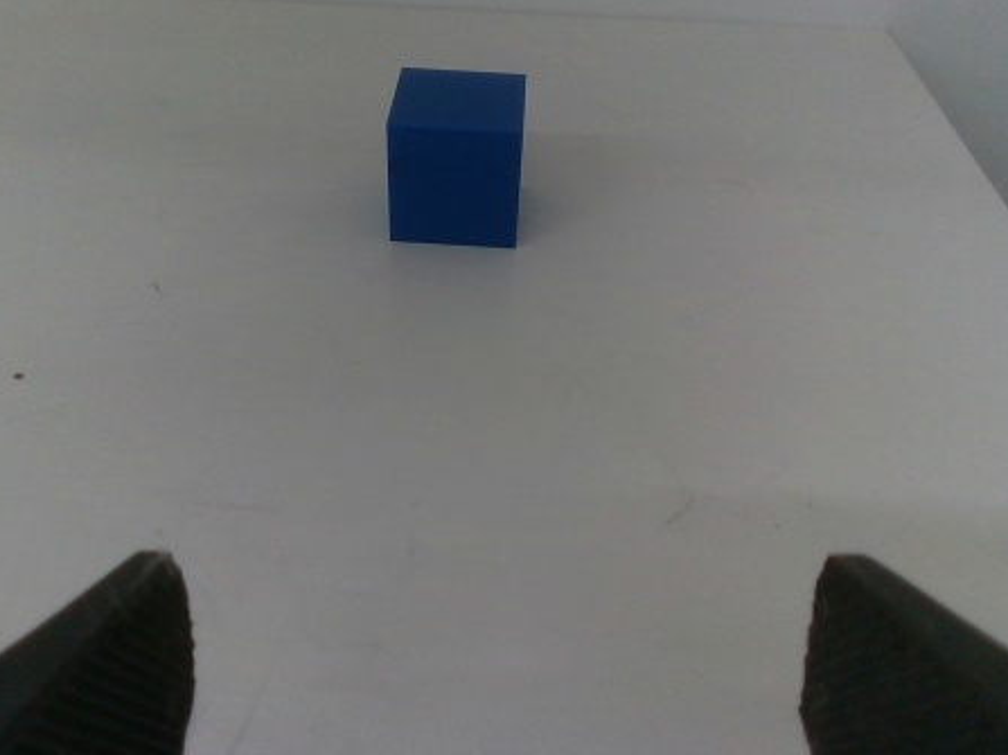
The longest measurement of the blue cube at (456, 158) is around 2.8 inches.
